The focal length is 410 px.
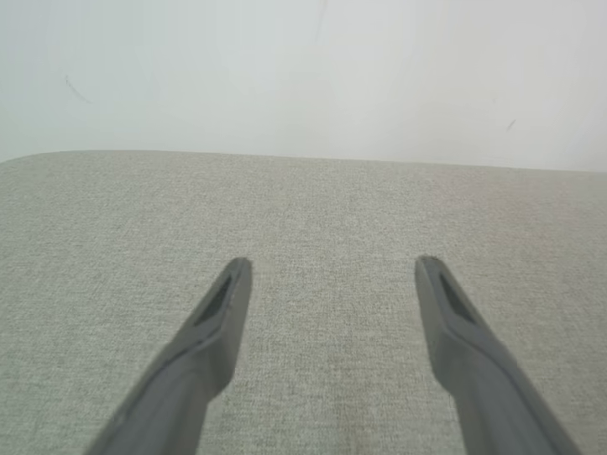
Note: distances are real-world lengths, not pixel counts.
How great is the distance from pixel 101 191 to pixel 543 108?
56.4 centimetres

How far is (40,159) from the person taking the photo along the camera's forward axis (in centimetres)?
42.4

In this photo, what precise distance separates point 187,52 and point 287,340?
460 mm

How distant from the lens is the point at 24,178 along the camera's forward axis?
0.376 m

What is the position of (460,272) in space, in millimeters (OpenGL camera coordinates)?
(97, -27, -242)

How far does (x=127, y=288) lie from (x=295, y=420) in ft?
0.415

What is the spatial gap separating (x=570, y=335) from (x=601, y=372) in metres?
0.024

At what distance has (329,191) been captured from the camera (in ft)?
1.106

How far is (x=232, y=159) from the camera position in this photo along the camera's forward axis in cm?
40.6

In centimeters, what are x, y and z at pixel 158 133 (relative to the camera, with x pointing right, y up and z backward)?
(-20.3, 13.1, -59.0)

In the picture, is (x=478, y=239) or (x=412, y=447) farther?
(x=478, y=239)

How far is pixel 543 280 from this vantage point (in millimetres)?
238

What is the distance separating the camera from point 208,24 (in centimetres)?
52.3

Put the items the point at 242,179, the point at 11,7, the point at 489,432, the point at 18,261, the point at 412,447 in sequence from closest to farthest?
the point at 489,432 → the point at 412,447 → the point at 18,261 → the point at 242,179 → the point at 11,7

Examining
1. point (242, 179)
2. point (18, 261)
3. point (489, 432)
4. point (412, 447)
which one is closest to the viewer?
point (489, 432)

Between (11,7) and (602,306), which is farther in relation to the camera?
(11,7)

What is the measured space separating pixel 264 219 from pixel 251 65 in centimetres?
32.6

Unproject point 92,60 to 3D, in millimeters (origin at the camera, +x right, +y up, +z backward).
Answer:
(-270, 214, -545)

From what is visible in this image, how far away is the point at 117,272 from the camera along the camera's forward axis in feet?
0.809

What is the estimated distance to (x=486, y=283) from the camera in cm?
23.4

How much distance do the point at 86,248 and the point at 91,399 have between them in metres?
0.118

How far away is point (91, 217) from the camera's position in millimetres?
302
